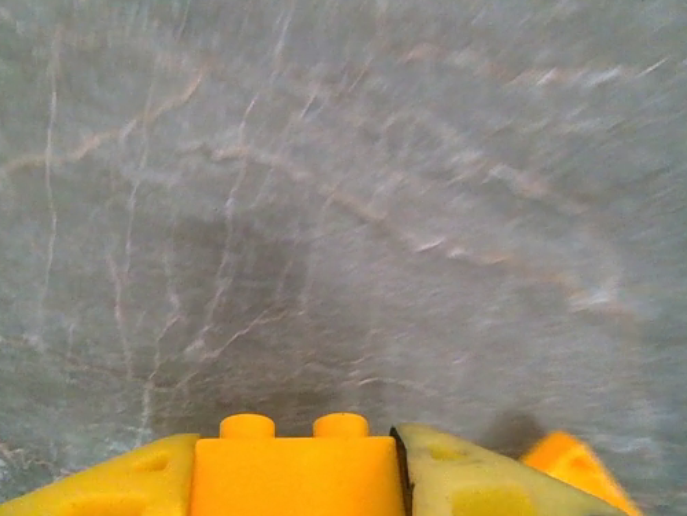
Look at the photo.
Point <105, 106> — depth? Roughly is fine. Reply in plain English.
Maybe 0.11 meters.

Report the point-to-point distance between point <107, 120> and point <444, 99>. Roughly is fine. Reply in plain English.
0.07 meters or so.

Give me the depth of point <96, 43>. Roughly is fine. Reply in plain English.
I'd estimate 0.11 meters.

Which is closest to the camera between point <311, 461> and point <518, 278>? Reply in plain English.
Going with point <311, 461>.

